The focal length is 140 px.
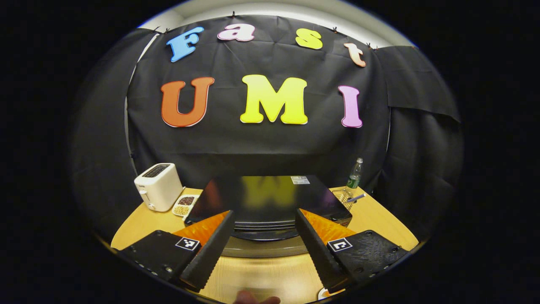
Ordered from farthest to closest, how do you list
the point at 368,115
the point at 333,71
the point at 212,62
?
the point at 368,115, the point at 333,71, the point at 212,62

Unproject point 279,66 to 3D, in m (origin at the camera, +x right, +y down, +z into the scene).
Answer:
(0.053, -0.524, 0.559)

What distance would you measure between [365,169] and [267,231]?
0.858 metres

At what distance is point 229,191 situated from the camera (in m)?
0.287

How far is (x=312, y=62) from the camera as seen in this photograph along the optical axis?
56.0 cm

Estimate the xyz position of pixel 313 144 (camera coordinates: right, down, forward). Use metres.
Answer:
(0.224, -0.061, 0.668)

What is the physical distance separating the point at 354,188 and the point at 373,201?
146 millimetres

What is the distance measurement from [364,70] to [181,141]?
4.110ft

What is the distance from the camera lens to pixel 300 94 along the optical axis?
609 mm

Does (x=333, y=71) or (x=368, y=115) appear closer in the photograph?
(x=333, y=71)

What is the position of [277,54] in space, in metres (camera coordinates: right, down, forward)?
(0.041, -0.620, 0.534)

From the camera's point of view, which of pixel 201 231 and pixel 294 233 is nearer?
pixel 201 231

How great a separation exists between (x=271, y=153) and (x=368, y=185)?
0.792 m

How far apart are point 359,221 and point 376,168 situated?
2.051 ft

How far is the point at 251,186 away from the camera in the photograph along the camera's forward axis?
1.039 ft

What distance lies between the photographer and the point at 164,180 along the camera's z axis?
379 mm

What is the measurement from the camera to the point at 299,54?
0.542 meters

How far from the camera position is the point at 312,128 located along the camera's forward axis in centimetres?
65.2

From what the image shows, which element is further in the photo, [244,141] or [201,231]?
[244,141]

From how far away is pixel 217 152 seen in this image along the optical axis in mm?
610

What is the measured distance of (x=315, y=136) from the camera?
661 millimetres

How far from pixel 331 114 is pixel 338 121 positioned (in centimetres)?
6.3

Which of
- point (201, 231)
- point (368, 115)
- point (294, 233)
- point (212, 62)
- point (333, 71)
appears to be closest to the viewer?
point (201, 231)
